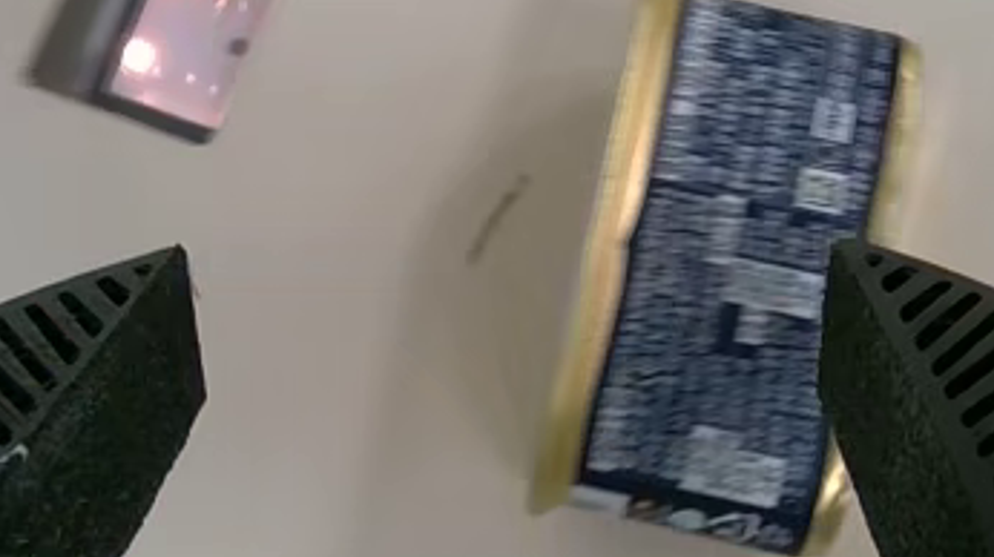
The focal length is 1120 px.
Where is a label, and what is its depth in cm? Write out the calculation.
Pixel: (748, 440)
Edges: (687, 528), (802, 18)
Span in the image = √((802 − 687)² + (528 − 18)²) = 523 px
Real span ≈ 10.1 cm
Depth = focal length × real span / span in the image = 1120 × 10.1 / 523 = 21.6 cm
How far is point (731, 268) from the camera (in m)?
0.214
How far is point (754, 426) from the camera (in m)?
0.211
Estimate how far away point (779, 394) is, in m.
0.211
